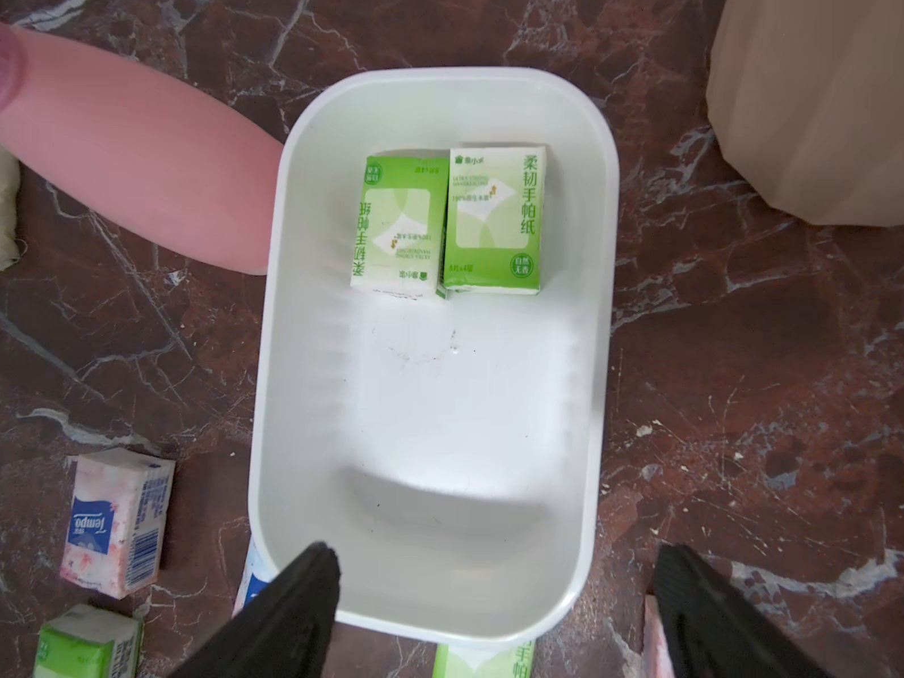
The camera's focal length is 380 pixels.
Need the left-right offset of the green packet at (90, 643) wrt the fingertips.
257 mm to the left
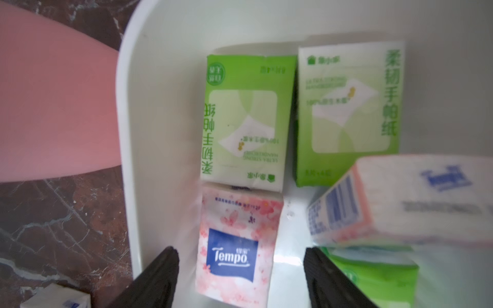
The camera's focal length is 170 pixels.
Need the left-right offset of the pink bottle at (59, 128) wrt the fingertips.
80 mm to the left
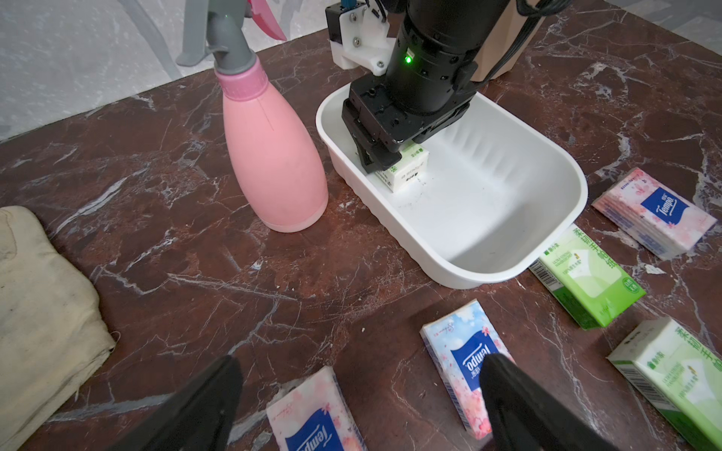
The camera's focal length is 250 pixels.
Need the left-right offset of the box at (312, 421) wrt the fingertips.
33 mm to the left
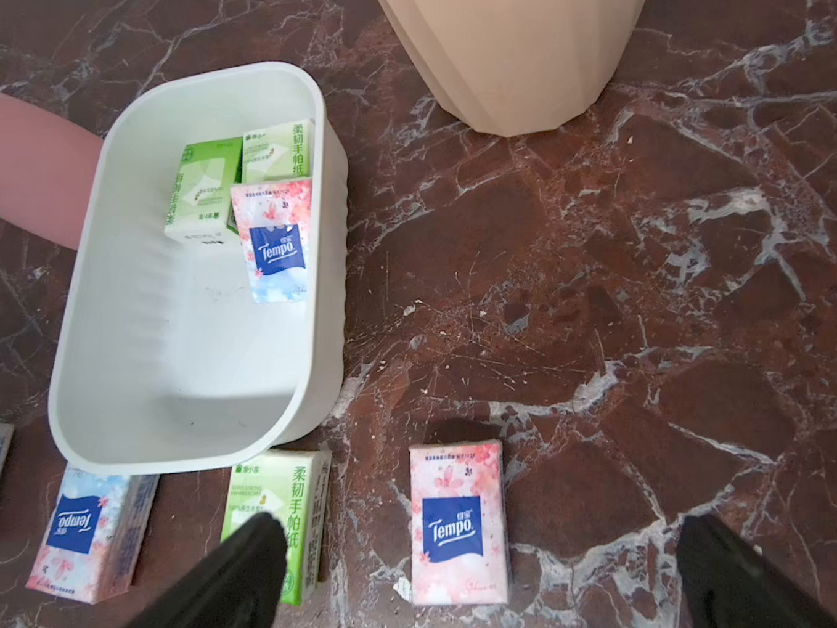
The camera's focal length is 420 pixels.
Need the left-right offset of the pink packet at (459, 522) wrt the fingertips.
13 mm to the left
